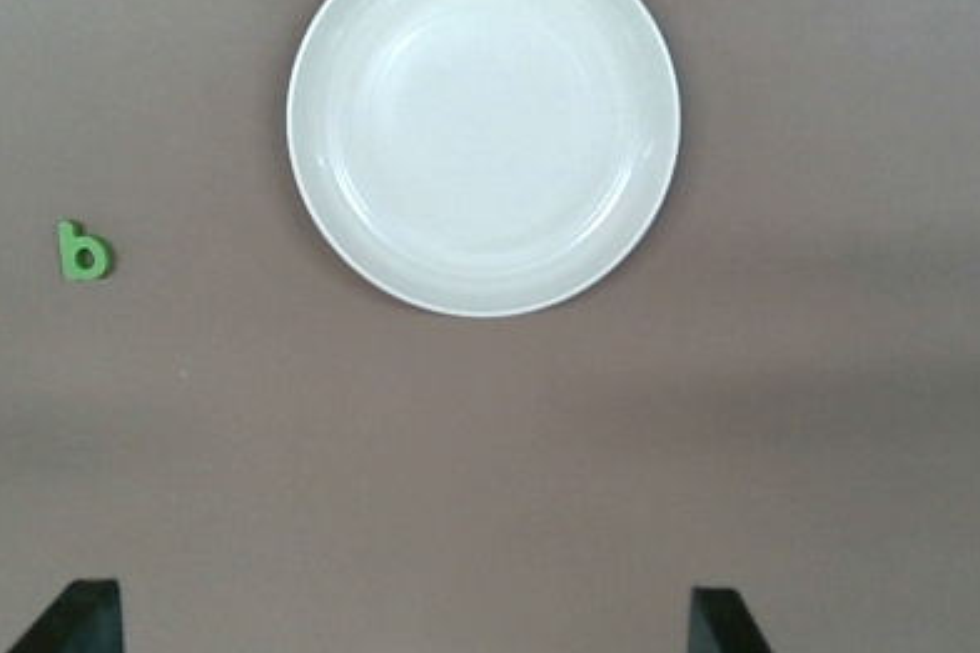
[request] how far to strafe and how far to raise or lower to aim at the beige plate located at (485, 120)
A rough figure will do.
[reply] 1 inch right; 4 inches up
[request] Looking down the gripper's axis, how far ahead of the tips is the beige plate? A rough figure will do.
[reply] 14 inches
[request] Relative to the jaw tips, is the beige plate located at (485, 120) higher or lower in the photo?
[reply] higher
